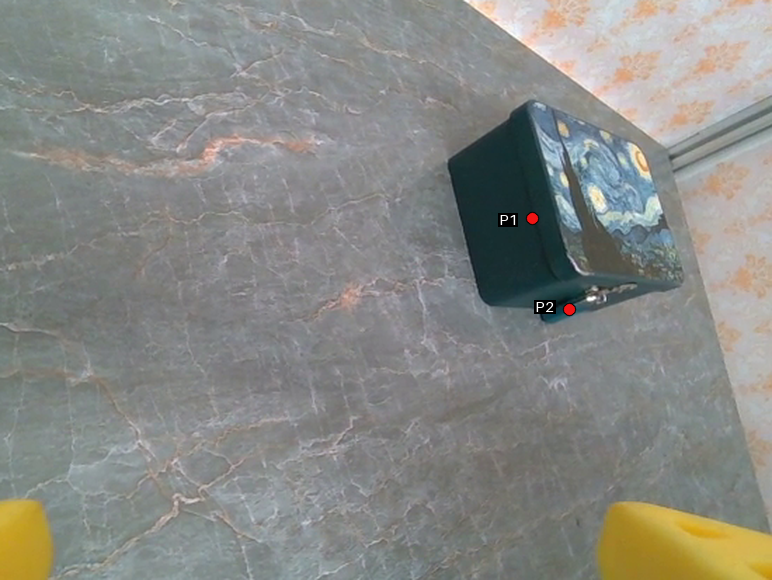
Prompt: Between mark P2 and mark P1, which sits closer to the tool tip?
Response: mark P1

